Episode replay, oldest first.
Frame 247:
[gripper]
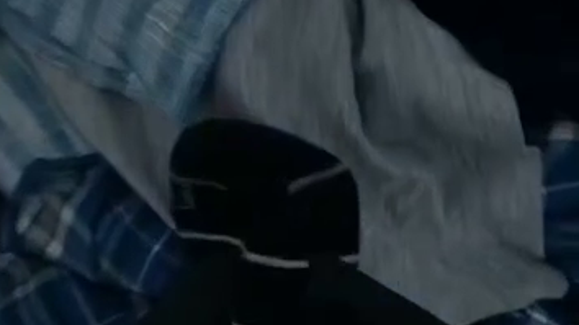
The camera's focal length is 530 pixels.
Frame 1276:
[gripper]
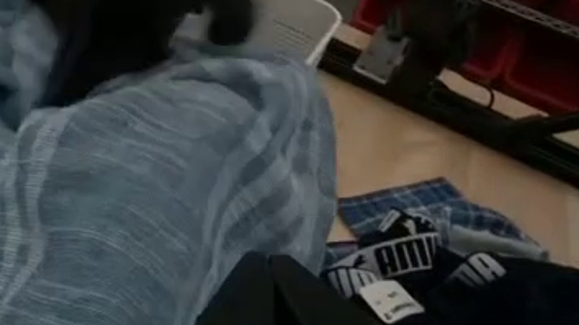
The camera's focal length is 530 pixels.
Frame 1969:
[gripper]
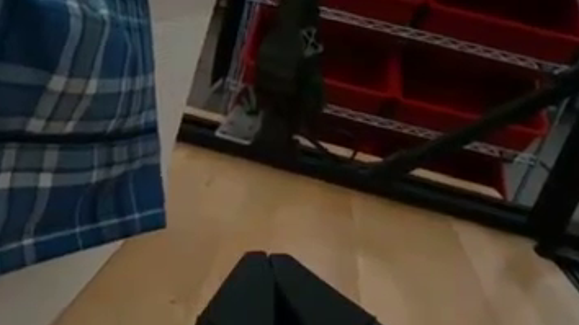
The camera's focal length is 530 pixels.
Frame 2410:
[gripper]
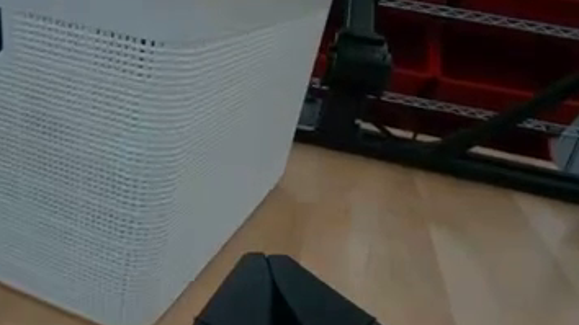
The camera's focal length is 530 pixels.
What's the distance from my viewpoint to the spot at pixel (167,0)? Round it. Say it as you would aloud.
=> twenty-three centimetres
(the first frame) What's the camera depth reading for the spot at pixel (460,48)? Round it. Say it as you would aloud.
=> fifteen centimetres
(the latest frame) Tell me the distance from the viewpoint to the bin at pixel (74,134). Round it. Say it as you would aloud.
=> twenty-seven centimetres
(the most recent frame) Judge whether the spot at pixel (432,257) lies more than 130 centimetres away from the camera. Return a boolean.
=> false
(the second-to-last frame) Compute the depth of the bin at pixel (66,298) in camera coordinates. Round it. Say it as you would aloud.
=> thirty-three centimetres
